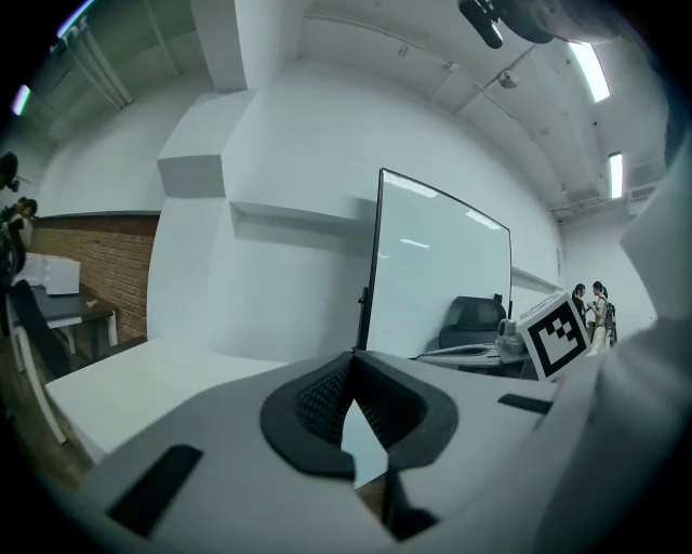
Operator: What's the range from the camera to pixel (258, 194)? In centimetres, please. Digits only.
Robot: 69.4
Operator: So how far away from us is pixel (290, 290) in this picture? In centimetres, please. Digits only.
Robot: 86.5
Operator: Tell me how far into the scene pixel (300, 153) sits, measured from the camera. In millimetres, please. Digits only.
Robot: 751
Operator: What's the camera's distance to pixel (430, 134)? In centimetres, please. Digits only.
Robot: 101.4
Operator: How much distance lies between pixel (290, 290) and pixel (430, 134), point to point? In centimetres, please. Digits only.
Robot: 160.5
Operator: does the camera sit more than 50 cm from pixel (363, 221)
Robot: Yes
